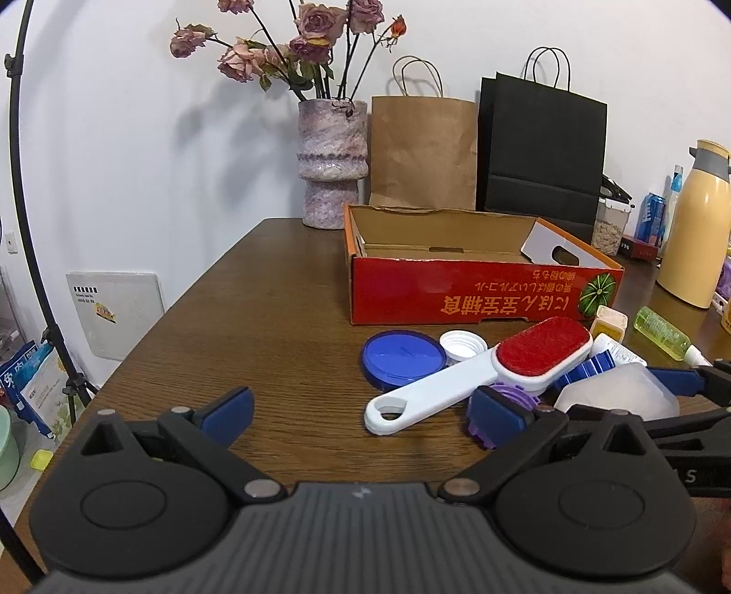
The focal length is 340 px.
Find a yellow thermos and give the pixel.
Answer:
(695, 229)

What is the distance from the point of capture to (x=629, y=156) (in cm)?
59.3

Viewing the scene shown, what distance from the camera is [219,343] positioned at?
0.294 metres

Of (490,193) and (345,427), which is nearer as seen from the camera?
(345,427)

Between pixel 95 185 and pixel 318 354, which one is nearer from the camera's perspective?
pixel 318 354

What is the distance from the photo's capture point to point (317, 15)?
35.2 centimetres

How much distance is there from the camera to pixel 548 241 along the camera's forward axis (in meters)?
0.481

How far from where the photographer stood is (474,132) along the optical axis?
56.8cm

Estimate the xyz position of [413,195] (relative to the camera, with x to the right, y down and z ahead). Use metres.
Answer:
(0.095, -0.209, 0.621)

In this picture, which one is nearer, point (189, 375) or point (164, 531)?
point (164, 531)

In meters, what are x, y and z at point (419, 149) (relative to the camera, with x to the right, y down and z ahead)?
(0.104, -0.292, 0.587)

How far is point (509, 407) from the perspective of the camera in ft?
0.358

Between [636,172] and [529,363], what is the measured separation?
77.8 centimetres

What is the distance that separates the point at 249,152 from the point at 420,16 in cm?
47.2

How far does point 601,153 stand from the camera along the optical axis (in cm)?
50.4

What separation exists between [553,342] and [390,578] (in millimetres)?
275

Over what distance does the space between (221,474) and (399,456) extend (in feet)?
0.513

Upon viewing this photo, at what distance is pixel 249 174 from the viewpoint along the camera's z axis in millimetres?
683
